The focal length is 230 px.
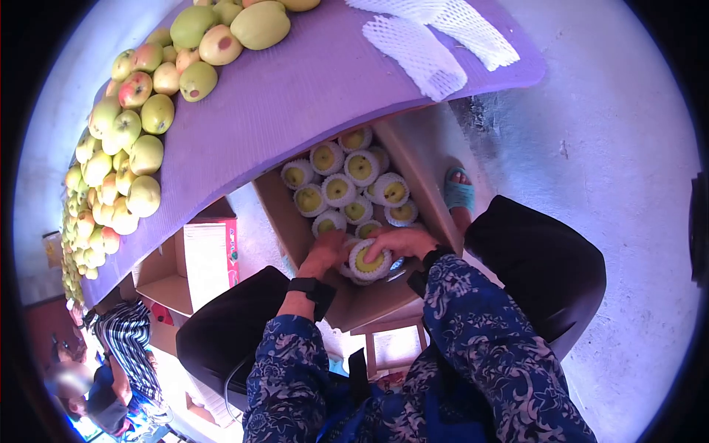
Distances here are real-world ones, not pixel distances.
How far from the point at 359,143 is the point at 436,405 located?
1.734ft

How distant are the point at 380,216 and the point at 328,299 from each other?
29.9 centimetres

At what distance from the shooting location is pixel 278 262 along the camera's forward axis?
0.70 metres

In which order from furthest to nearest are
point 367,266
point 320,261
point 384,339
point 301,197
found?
1. point 384,339
2. point 301,197
3. point 367,266
4. point 320,261

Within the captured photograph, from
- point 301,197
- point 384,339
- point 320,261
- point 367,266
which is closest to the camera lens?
point 320,261

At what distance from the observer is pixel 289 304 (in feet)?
1.06

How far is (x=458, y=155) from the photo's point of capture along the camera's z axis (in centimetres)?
59.9

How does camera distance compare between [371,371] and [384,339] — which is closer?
[371,371]

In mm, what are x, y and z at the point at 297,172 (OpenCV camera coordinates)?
(-158, -138, 532)

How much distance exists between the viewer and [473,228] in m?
0.47

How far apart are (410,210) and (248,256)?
1.793ft

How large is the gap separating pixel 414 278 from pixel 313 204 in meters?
0.28

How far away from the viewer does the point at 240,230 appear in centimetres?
70.3

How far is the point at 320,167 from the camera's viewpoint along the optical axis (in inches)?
21.55

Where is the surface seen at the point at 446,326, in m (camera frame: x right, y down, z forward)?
(0.118, 0.135, 0.278)

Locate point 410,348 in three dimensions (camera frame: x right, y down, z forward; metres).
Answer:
(0.162, 0.395, 0.665)

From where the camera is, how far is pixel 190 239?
0.46 metres

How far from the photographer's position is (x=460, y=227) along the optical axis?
51.3cm

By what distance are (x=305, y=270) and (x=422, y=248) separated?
196mm

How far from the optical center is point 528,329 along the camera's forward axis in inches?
7.41

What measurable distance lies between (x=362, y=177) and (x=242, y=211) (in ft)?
1.49
